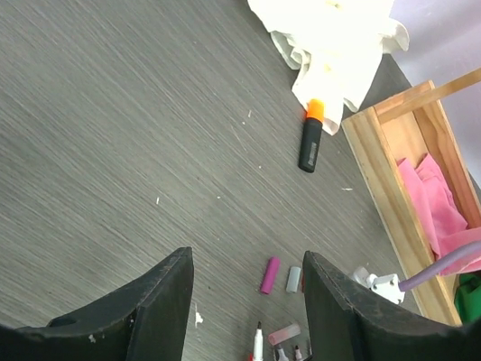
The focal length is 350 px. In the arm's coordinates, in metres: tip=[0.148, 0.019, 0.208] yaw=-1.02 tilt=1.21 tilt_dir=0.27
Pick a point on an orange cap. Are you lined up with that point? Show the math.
Orange cap: at (315, 112)
Where the gripper would land if lowered vertically: (110, 279)
Error right in the image ~ 0.243 m
Error up in the image ~ 0.237 m
Image right, in the arm's axes = (cos(yaw), sin(yaw)) = (cos(-1.02), sin(-1.02)) = (0.523, -0.852)
Image up, in the arm's axes = (-sin(yaw), cos(yaw)) = (0.852, 0.523)
Move = error right * image right + error up * image up = 0.243 * (0.523, -0.852) + 0.237 * (0.852, 0.523) = (0.329, -0.083) m
Goal = tip + move = (0.148, 0.019) + (0.329, -0.083) = (0.477, -0.064) m
Distance to move = sqrt(0.329**2 + (-0.083)**2) = 0.339 m
Lined up (within 0.02 m)? 0.339 >= 0.02, so no
